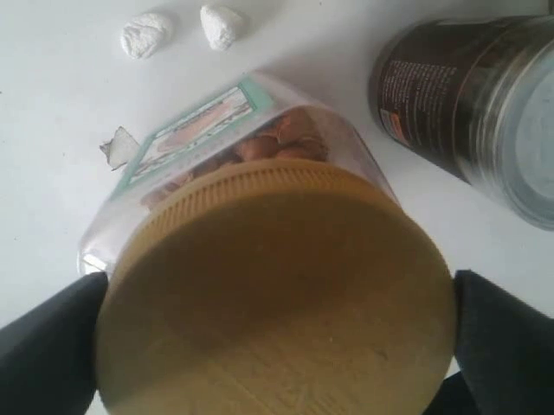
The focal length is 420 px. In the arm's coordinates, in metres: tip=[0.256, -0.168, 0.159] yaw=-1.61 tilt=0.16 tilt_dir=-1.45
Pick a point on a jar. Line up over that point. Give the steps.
Jar: pixel (269, 286)
Going straight down, the gripper lands at: (281, 301)
Error right in the picture ≈ -0.007 m
Error up in the picture ≈ 0.022 m
Picture right, in the arm's axes = (cos(yaw), sin(yaw)) = (cos(-1.61), sin(-1.61)) = (-0.039, -0.999)
Picture up, in the arm's axes = (-sin(yaw), cos(yaw)) = (0.999, -0.039)
Move = error right · picture right + error up · picture up = -0.007 · (-0.039, -0.999) + 0.022 · (0.999, -0.039) = (0.022, 0.006) m
Target = tip + move = (0.256, -0.168) + (0.022, 0.006) = (0.278, -0.162) m
Distance to move = √(0.022² + 0.006²) = 0.023 m
Lined up before moving (within 0.02 m)? 0.023 ≥ 0.02, so no
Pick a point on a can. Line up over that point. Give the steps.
Can: pixel (467, 96)
Going straight down, the gripper lands at: (281, 301)
Error right in the picture ≈ 0.077 m
Error up in the picture ≈ 0.050 m
Picture right, in the arm's axes = (cos(yaw), sin(yaw)) = (cos(-1.61), sin(-1.61)) = (-0.039, -0.999)
Picture up, in the arm's axes = (-sin(yaw), cos(yaw)) = (0.999, -0.039)
Move = error right · picture right + error up · picture up = 0.077 · (-0.039, -0.999) + 0.050 · (0.999, -0.039) = (0.047, -0.079) m
Target = tip + move = (0.256, -0.168) + (0.047, -0.079) = (0.303, -0.247) m
Distance to move = √(0.047² + (-0.079)²) = 0.092 m
Lined up before moving (within 0.02 m)? 0.092 ≥ 0.02, so no
